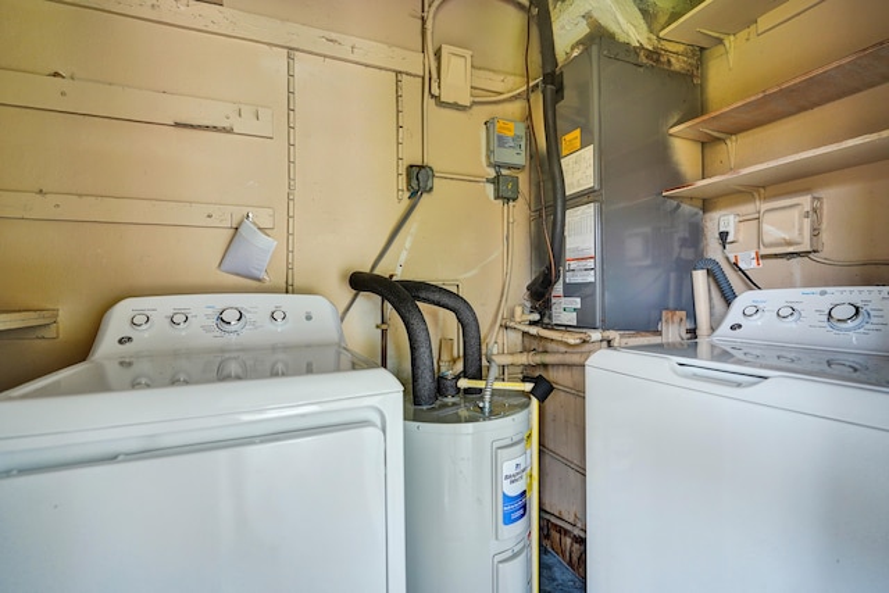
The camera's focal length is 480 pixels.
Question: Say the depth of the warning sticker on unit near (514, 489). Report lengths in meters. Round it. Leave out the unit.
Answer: 1.3

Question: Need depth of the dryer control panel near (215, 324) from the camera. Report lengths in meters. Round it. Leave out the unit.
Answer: 1.4

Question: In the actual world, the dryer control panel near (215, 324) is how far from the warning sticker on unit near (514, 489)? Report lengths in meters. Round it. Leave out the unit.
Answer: 1.0

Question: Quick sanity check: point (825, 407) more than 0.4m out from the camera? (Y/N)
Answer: Y

